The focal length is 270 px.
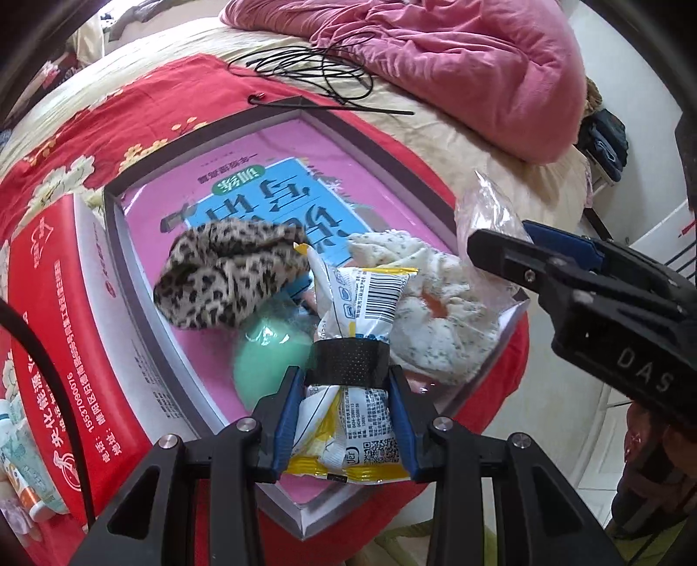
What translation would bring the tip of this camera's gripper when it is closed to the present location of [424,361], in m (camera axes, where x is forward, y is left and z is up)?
(0.004, -0.041, 0.005)

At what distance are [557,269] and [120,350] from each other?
17.2 cm

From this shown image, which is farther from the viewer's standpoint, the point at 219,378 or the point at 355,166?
the point at 355,166

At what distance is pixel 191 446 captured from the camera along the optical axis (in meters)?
0.068

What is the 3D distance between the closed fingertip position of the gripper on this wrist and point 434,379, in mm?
51

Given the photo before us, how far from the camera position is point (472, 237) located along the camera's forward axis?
111mm

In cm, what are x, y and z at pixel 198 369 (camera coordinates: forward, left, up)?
(14.5, 9.1, -4.0)

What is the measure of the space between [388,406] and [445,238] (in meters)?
0.160

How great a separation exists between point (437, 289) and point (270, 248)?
95mm

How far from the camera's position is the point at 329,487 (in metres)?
0.130

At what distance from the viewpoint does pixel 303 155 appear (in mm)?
222

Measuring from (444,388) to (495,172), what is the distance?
30.7 cm

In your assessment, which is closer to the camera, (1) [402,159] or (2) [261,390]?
(2) [261,390]

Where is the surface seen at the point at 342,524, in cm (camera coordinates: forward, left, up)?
(12.7, 0.2, -13.9)

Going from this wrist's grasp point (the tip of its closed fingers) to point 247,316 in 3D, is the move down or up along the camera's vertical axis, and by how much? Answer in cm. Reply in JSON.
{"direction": "up", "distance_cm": 2.9}

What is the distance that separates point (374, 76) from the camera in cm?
35.1

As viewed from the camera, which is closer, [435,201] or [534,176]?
[435,201]

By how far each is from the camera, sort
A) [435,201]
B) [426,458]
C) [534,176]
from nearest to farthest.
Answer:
[426,458] → [435,201] → [534,176]

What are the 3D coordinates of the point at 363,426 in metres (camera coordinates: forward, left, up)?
(0.094, -0.007, -0.046)

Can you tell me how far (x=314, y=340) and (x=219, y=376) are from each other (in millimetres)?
75

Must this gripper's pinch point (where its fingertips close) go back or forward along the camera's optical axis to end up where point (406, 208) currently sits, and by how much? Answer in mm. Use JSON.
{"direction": "forward", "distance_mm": 88}

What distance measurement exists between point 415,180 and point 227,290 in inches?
6.74

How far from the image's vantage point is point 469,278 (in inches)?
5.07

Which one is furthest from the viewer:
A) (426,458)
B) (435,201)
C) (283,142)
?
(283,142)

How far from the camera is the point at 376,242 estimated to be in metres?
0.150

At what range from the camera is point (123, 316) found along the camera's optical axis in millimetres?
106

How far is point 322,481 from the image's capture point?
0.432ft
